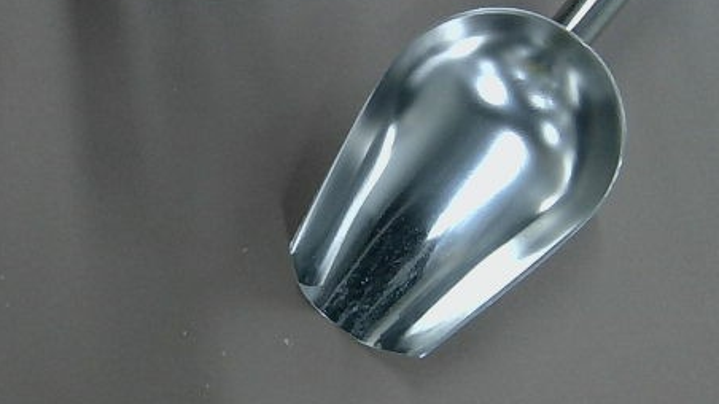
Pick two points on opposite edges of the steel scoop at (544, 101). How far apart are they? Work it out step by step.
Real size ~ 8.8 cm
Opposite edges: (467, 12), (613, 180)
Size in pixels = sqrt((613 - 467)**2 + (180 - 12)**2) = 223 px
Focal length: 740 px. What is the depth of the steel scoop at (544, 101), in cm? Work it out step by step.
Distance = focal length * real size / size in pixels = 740 * 8.8 / 223 = 29.2 cm
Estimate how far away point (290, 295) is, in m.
0.320
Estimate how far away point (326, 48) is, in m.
0.331
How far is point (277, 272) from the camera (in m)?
0.321
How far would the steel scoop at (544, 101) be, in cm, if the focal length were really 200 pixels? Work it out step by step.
Distance = focal length * real size / size in pixels = 200 * 8.8 / 223 = 7.9 cm
